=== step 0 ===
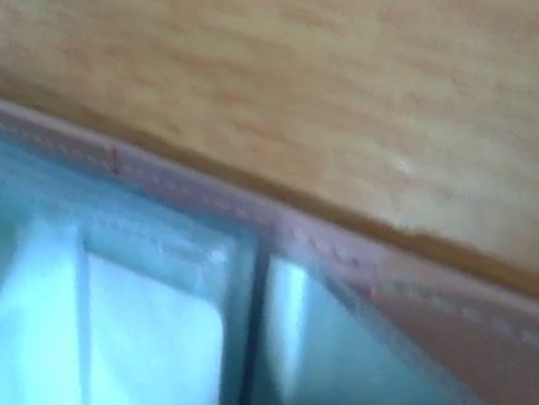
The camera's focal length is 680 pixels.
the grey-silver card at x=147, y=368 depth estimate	9 centimetres
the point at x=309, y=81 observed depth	8 centimetres
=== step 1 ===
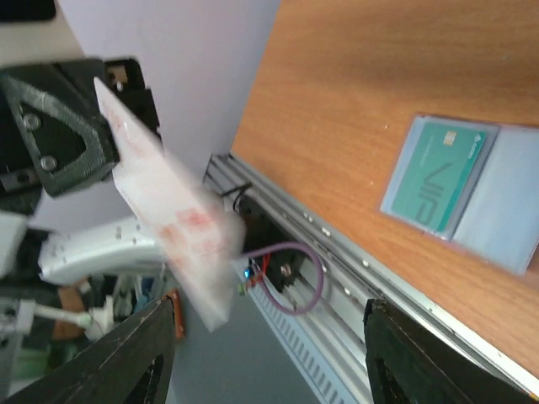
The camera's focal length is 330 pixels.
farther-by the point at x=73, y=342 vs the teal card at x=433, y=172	98 centimetres
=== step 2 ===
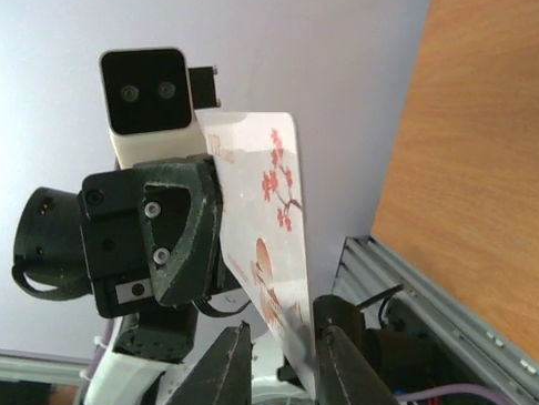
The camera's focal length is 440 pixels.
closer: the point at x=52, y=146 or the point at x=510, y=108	the point at x=510, y=108
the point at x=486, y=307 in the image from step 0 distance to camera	7 centimetres
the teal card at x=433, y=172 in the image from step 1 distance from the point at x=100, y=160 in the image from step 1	26 centimetres
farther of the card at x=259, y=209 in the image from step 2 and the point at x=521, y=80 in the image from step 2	the point at x=521, y=80 in the image from step 2
